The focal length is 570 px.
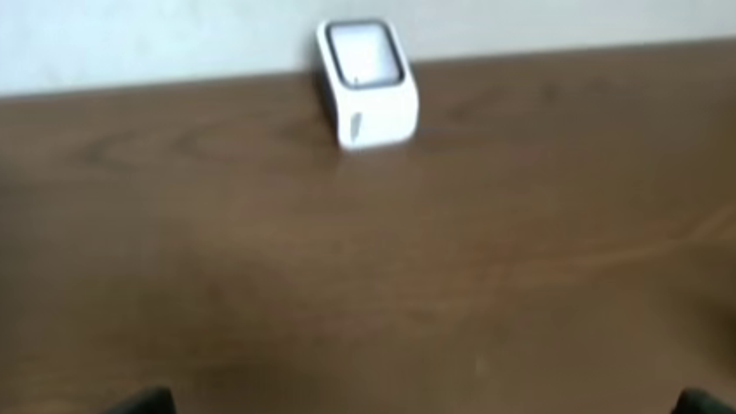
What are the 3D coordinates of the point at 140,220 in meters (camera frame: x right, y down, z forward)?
(-0.198, 0.013, 0.518)

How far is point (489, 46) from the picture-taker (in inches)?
28.39

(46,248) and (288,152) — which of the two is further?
(288,152)

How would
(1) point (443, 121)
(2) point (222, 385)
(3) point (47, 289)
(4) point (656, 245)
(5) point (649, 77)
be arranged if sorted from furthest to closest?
(5) point (649, 77), (1) point (443, 121), (4) point (656, 245), (3) point (47, 289), (2) point (222, 385)

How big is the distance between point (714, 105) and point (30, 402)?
0.83 meters

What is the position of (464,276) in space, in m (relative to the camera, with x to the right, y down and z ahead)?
(0.090, 0.065, 0.519)

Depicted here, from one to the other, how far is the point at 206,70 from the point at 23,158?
0.636ft

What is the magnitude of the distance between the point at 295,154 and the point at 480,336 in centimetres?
26.1

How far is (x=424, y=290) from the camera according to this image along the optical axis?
1.656 ft

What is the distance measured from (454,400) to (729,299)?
31.5 centimetres

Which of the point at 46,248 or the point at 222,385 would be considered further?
the point at 46,248

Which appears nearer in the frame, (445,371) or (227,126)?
(445,371)

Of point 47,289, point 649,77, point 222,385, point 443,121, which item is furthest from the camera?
point 649,77

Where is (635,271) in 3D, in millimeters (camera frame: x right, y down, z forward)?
(269, 65, 543)

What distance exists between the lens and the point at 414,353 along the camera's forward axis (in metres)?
0.47

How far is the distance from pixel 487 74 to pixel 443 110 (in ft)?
0.33

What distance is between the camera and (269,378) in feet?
1.45

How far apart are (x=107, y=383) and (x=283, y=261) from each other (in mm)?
162

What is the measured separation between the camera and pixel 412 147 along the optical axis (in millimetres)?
617

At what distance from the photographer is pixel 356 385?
0.45m

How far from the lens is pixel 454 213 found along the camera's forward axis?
0.56 meters

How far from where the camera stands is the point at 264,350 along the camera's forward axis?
455 mm

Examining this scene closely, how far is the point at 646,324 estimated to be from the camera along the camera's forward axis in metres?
0.51
